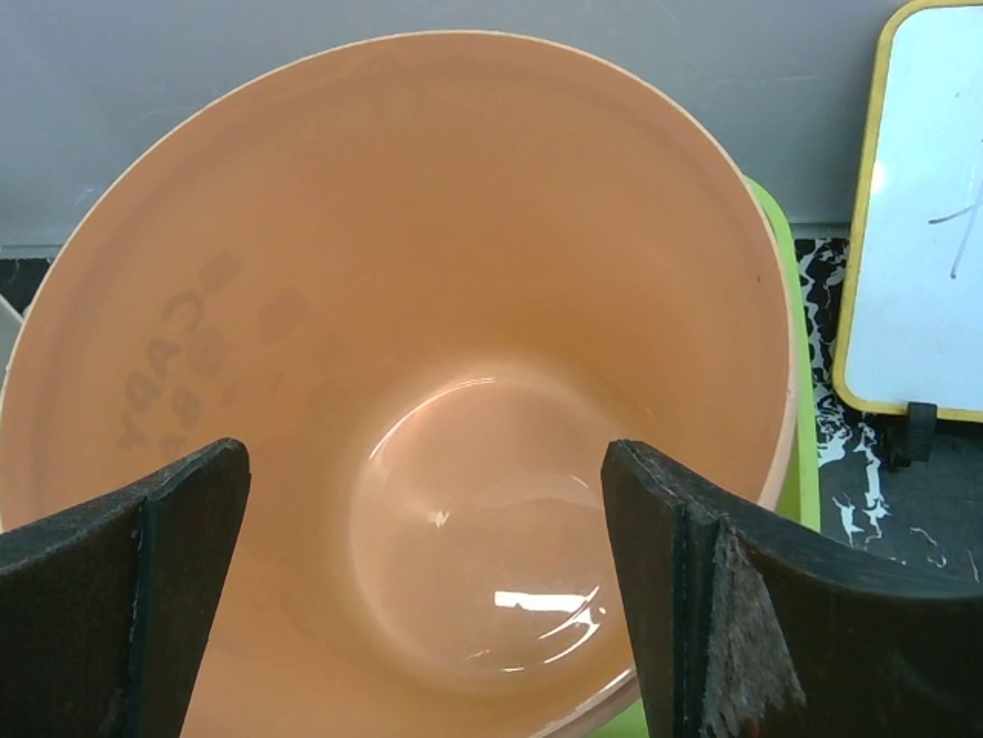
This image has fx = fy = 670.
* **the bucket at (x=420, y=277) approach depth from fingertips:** 18.2cm
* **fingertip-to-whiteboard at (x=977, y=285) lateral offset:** right 27.9cm
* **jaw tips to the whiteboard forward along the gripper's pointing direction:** 16.7cm
